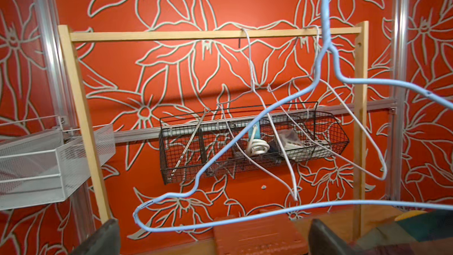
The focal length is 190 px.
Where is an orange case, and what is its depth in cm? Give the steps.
Position in the image: (265, 243)
Opposite edges: (216, 252), (302, 236)
Size in the image = √((302 - 216)² + (252 - 236)²) = 87 px
Physical size ≈ 26.2 cm
Distance from the camera = focal length × physical size / size in the image = 190 × 26.2 / 87 = 57.2 cm
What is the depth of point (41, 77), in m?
0.50
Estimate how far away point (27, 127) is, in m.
0.44
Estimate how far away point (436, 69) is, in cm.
66.1
